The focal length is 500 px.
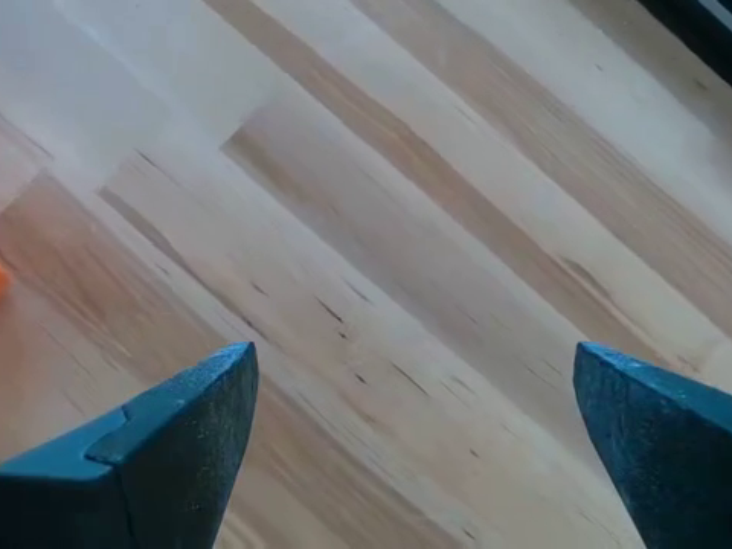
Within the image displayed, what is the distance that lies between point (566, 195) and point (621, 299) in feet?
0.17

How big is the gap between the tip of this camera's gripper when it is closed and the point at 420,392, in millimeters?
103

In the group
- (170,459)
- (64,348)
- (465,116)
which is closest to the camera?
(170,459)

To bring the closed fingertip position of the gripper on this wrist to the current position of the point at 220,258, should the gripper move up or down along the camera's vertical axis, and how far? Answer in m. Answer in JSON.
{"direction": "up", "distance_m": 0.026}

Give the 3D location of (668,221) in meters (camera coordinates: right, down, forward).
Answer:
(0.139, -0.024, 0.224)

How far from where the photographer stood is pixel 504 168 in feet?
0.72

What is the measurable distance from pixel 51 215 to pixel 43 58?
0.215 feet

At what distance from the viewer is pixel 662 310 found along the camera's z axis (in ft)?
0.72

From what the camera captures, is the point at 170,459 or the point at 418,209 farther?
the point at 418,209

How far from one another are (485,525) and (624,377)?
14.5 centimetres

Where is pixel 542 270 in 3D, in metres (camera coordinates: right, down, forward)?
(0.077, -0.002, 0.216)

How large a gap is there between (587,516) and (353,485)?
0.10 metres

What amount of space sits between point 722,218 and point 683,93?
2.42 inches

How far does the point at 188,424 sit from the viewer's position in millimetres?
75

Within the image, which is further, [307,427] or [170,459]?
[307,427]

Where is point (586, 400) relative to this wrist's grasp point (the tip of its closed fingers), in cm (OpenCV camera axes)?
(3.3, 0.7, -0.8)

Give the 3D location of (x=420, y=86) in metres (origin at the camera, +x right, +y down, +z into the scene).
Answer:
(0.024, -0.083, 0.218)

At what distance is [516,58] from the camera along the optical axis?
22.3 cm

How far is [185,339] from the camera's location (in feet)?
0.65

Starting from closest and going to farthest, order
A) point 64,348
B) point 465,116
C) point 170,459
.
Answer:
point 170,459
point 64,348
point 465,116

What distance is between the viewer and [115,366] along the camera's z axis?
196 mm

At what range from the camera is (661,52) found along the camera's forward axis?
0.23m

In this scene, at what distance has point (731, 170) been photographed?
229 mm

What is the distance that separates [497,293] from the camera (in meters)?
0.21

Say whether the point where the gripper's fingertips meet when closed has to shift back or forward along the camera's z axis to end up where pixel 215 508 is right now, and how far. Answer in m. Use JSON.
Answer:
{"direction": "back", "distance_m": 0.023}

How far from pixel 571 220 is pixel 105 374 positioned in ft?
0.67
